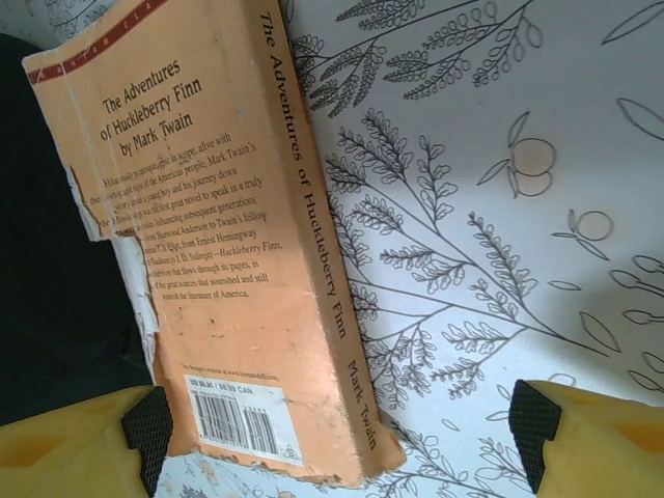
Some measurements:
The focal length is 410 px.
Point [165, 164] lies at roughly 14.0 centimetres from the camera.
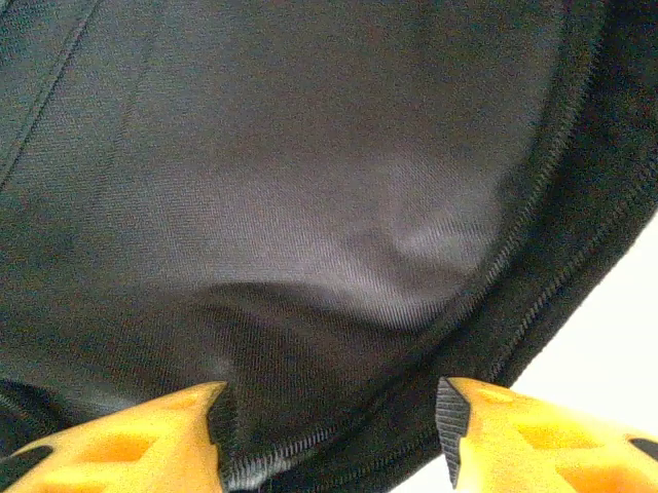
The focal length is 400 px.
Point [460, 475] lies at roughly 8.3 centimetres from the camera.
